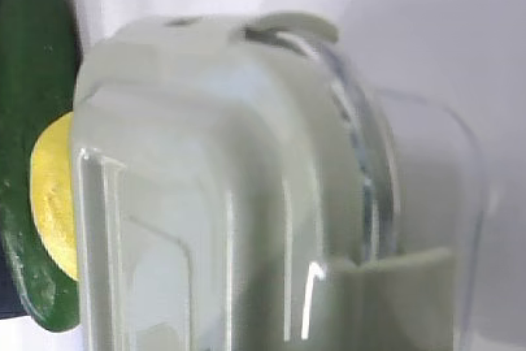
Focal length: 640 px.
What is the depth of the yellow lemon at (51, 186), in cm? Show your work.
True size ≈ 5.2 cm
Edges: (50, 124), (54, 262)
Size in the image = √((54 - 50)² + (262 - 124)²) = 138 px
Depth = focal length · true size / size in the image = 640 · 5.2 / 138 = 24.1 cm
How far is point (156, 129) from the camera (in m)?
0.109
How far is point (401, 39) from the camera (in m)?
0.147
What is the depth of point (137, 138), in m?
0.115
